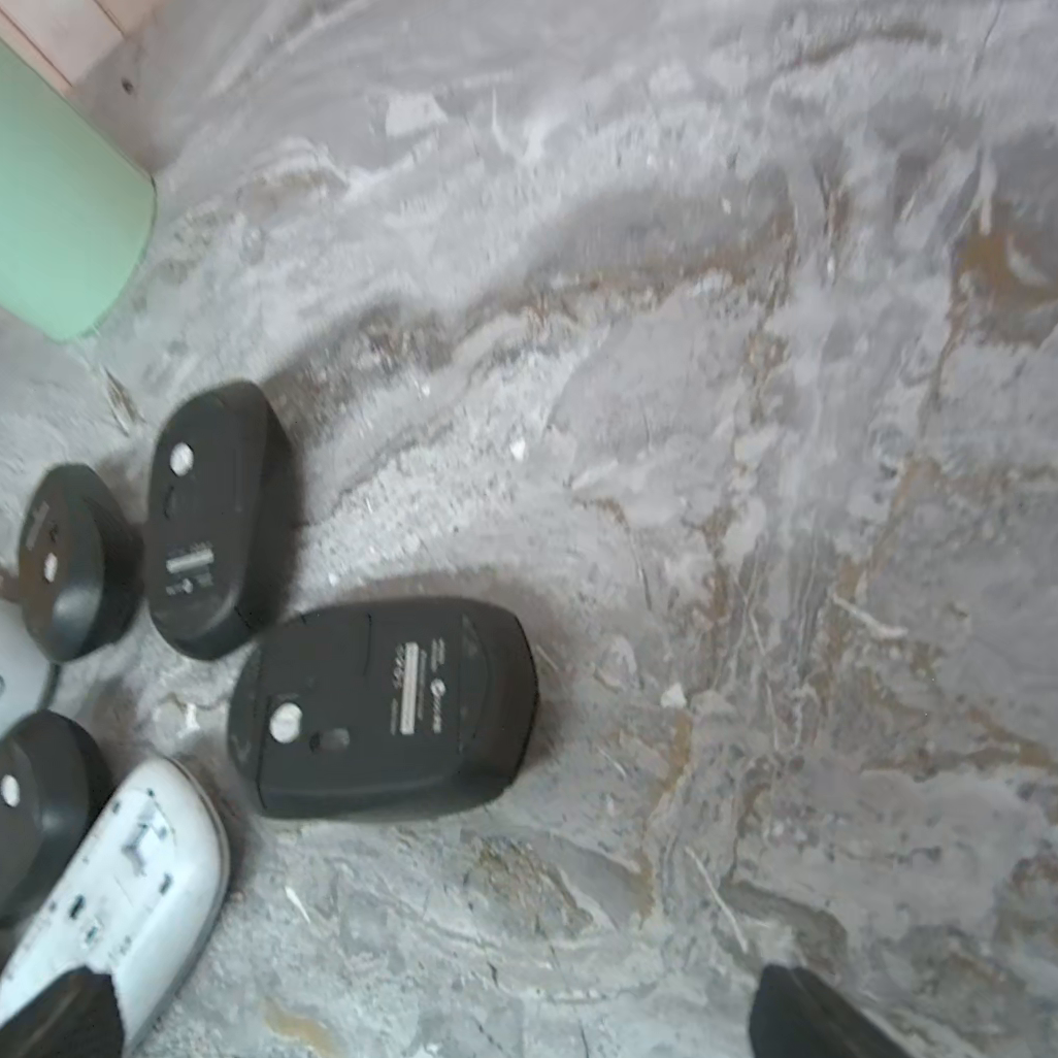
In the image, which direction should the white mouse near x=122, y=889 be nudged to increase its distance from the black mouse near x=385, y=708, right or left?
=> left
A tight bounding box around the white mouse near x=122, y=889 must grow to also include the black mouse near x=385, y=708. Which side edge has to be pushed outward, the right or left one?
=> right
Printing this photo line by line beginning at the top, would the black mouse near x=385, y=708 start printing later than the white mouse near x=122, y=889?
=> no
Were the photo printed and hung upside down on a wall, which of the white mouse near x=122, y=889 or the black mouse near x=385, y=708 would be seen nearer the ceiling?
=> the white mouse
